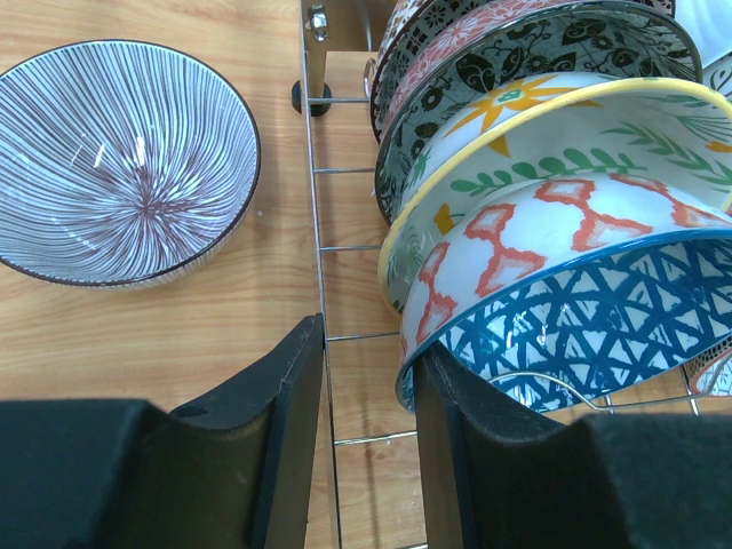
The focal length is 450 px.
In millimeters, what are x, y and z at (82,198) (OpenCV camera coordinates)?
(-136, -38, 208)

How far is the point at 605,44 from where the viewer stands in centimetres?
16.2

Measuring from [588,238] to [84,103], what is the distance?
0.218 meters

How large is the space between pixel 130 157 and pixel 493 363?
196 millimetres

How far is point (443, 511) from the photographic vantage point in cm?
8.8

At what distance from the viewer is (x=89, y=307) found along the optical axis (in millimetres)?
209

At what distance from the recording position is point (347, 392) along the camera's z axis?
0.709ft

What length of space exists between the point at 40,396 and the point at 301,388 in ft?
0.536

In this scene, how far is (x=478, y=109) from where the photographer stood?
0.128 meters

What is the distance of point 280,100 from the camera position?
26.4 cm

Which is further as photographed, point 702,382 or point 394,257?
point 702,382

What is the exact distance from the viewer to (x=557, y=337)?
0.592 ft

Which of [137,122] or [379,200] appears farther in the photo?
[137,122]

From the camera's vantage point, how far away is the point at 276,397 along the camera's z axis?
84mm

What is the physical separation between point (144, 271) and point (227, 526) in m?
0.163

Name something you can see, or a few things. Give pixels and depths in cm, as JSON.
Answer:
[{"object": "blue-triangle bowl", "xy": [595, 321], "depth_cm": 17.5}, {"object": "striped bowl", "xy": [120, 160], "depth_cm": 21.7}]

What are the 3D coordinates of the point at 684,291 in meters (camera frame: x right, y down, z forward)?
(0.107, 0.004, 0.152)

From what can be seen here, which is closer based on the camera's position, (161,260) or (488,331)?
(488,331)
